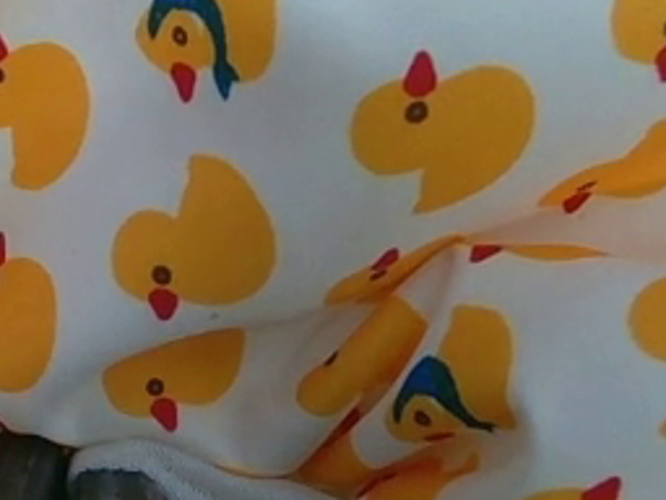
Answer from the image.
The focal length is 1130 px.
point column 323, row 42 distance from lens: 12.9 cm
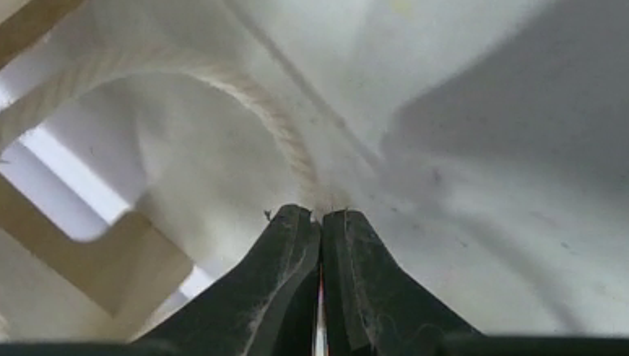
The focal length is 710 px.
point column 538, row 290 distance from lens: 16.8 cm
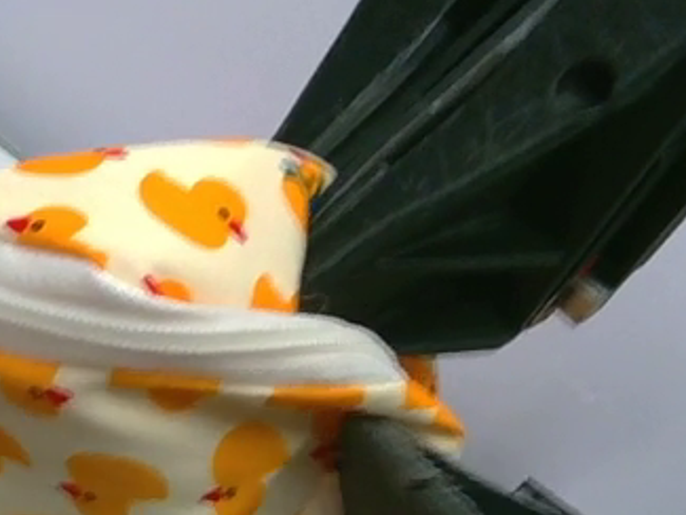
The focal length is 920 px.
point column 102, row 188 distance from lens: 12.6 cm
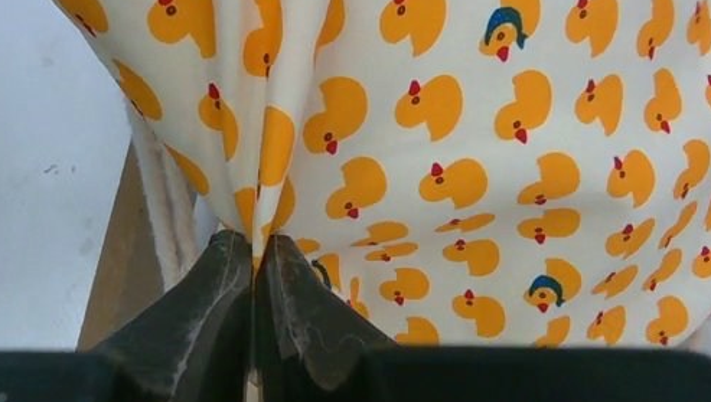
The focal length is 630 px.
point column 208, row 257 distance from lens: 11.6 cm
